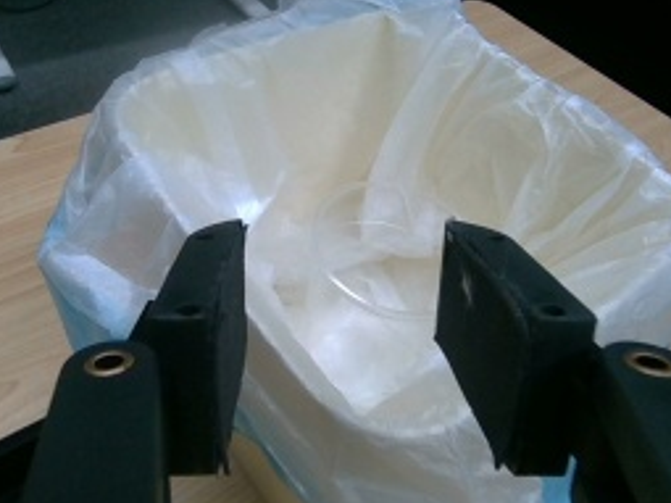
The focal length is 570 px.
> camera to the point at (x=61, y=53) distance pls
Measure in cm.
The depth is 144.1 cm.
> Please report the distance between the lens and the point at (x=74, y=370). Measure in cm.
6.5 cm, roughly.
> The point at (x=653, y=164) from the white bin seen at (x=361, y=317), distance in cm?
Estimated: 15.0 cm.
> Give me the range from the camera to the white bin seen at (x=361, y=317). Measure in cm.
Around 30.1 cm.
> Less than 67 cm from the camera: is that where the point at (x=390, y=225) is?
Yes
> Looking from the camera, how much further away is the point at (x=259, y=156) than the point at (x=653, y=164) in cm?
I'd say 3.1 cm.
